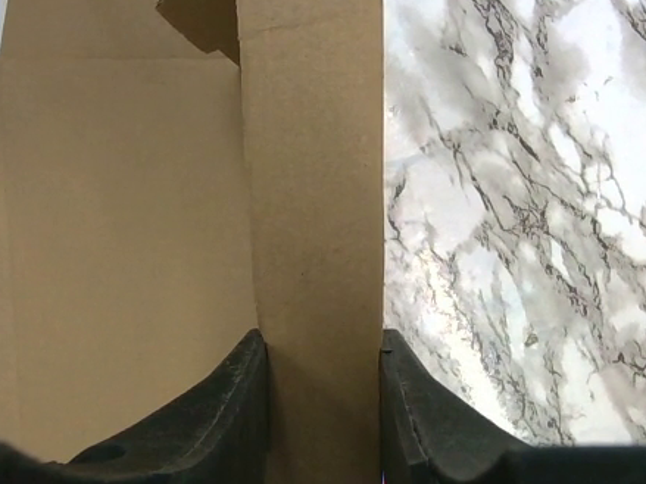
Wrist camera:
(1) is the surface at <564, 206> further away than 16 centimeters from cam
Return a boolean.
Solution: True
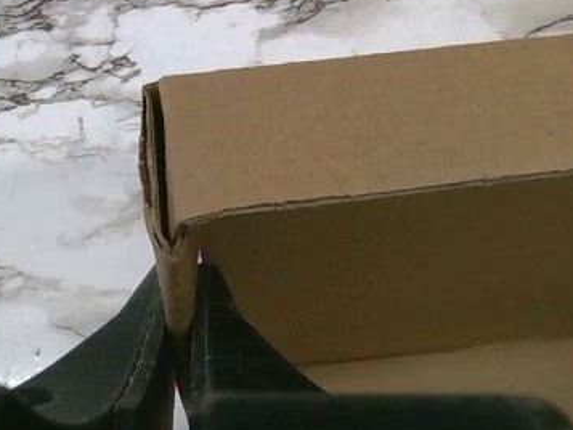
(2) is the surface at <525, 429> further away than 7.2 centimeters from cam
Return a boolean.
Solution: False
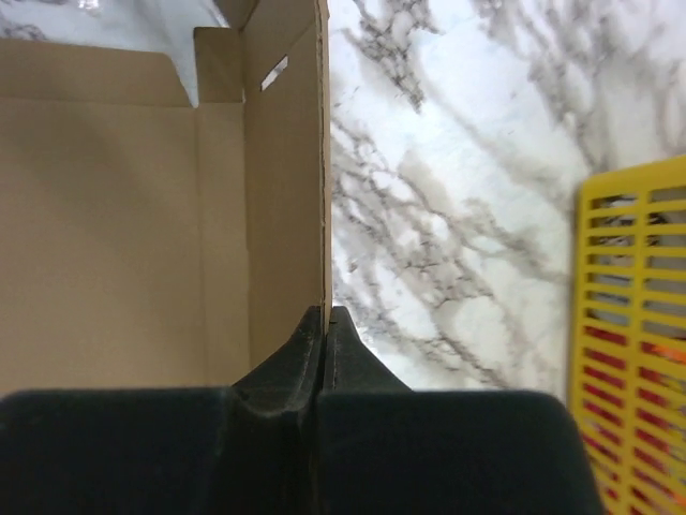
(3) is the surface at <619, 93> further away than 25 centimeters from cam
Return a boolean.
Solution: True
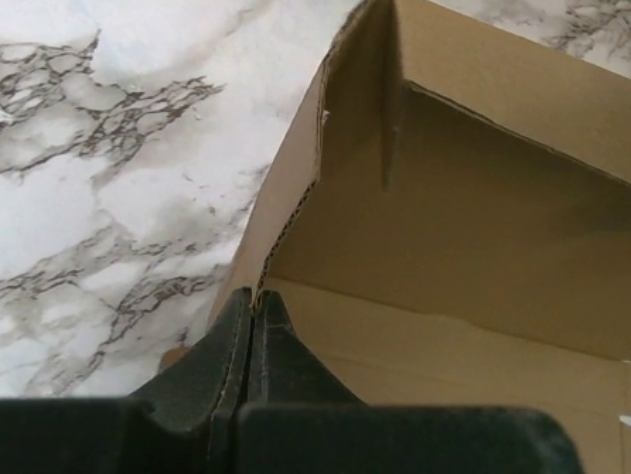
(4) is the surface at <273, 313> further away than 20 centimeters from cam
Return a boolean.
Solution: False
